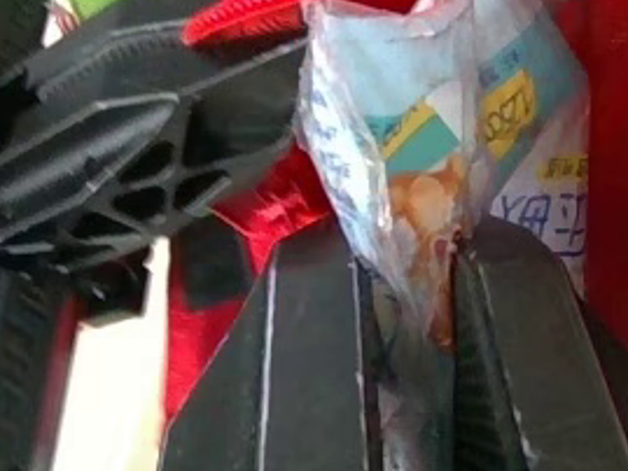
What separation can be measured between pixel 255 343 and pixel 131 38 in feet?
0.221

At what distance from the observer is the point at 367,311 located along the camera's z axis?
2.85 inches

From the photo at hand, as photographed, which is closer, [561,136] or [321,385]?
[321,385]

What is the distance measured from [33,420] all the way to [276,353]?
0.099m

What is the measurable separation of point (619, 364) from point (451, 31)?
31 millimetres

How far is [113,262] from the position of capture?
0.520 feet

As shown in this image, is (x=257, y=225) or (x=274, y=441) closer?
(x=274, y=441)

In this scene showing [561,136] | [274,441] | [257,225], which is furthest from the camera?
[257,225]

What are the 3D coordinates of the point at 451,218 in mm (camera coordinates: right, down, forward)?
(12, -2, 82)

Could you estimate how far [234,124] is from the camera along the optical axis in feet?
0.385

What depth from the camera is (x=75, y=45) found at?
0.433 feet

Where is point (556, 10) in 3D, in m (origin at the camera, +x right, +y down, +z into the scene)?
(0.026, -0.025, 0.099)

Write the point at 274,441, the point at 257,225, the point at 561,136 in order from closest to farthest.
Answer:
the point at 274,441 → the point at 561,136 → the point at 257,225

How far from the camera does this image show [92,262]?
14.9 cm

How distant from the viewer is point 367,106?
0.079 metres

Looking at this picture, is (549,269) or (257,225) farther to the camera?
(257,225)

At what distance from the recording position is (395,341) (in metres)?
0.079

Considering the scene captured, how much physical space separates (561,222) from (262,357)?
4.1cm

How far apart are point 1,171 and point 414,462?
8.7 cm

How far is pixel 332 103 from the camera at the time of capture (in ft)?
0.261

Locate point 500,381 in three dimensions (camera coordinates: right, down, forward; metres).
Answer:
(0.013, 0.010, 0.067)

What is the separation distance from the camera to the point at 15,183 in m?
0.140

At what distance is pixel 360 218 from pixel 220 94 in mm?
40
